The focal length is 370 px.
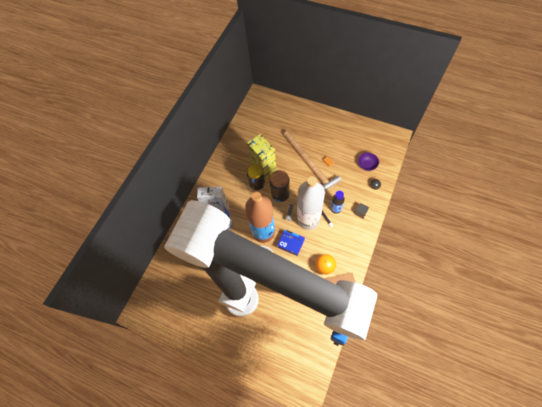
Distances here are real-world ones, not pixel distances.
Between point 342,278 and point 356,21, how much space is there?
0.873 metres

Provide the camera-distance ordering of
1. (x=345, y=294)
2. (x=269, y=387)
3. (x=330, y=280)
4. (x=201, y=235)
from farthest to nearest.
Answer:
(x=330, y=280)
(x=269, y=387)
(x=345, y=294)
(x=201, y=235)

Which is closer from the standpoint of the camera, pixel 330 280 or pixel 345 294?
pixel 345 294

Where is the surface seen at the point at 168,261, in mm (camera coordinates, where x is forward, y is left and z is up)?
(1379, 385, -217)

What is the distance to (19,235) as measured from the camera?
7.954 ft

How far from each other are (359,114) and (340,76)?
21.3 centimetres

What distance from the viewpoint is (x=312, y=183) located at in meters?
1.134

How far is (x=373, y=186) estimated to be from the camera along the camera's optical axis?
4.681 ft

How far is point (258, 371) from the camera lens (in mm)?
1203

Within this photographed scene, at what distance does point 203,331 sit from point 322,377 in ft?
1.383

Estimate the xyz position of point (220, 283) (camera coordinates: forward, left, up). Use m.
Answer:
(0.922, 0.126, -0.201)

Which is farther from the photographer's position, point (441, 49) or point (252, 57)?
point (252, 57)

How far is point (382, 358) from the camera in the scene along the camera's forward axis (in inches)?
78.51

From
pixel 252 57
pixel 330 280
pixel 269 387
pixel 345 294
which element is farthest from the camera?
pixel 252 57

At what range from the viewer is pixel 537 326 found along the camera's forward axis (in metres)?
2.020

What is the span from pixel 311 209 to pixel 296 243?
0.609 feet

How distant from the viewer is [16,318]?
2.194 m

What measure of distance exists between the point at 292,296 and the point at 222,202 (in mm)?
665

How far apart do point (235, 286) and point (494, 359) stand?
1721 mm

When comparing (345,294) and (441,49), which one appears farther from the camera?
(441,49)

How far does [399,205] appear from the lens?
2365mm

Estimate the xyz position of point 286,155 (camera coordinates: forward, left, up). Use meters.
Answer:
(1.547, -0.066, 0.201)

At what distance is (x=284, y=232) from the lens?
4.502 feet
